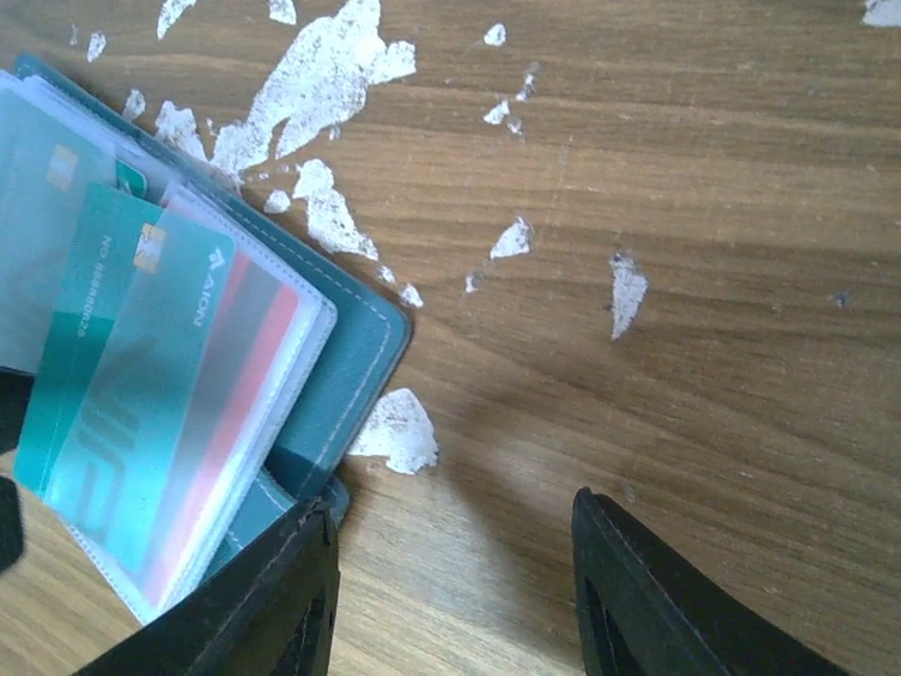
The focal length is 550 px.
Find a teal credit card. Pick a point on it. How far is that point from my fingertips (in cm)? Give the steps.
Where the fingertips would meet: at (455, 529), depth ≈ 9.6 cm
Teal credit card: at (145, 278), depth ≈ 13.3 cm
Ahead = object depth - fingertip depth = 13.3 - 9.6 = 3.7 cm
Right of the fingertips ≈ -7.5 cm
Down from the fingertips ≈ -4.8 cm
Distance = √(ahead² + right² + down²) = √(3.7² + (-7.5)² + (-4.8)²) = 9.6 cm
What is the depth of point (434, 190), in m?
0.116
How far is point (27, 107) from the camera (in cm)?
14.4
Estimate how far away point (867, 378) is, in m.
0.085
